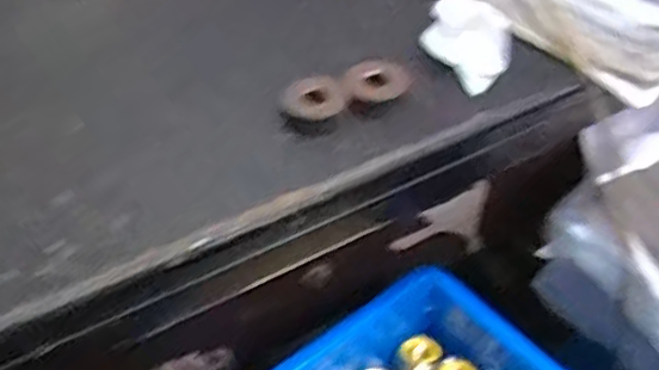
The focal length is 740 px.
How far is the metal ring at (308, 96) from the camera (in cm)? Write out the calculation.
Edge pixels: (279, 99), (346, 99)
Real size ≈ 4.2 cm
Apparent size = 346 - 279 = 67 px
Distance = focal length * real size / apparent size = 740 * 4.2 / 67 = 46.4 cm
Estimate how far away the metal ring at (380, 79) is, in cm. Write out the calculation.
Edge pixels: (341, 83), (412, 81)
Real size ≈ 4.6 cm
Apparent size = sqrt((412 - 341)^2 + (83 - 81)^2) = 71 px
Distance = focal length * real size / apparent size = 740 * 4.6 / 71 = 47.9 cm
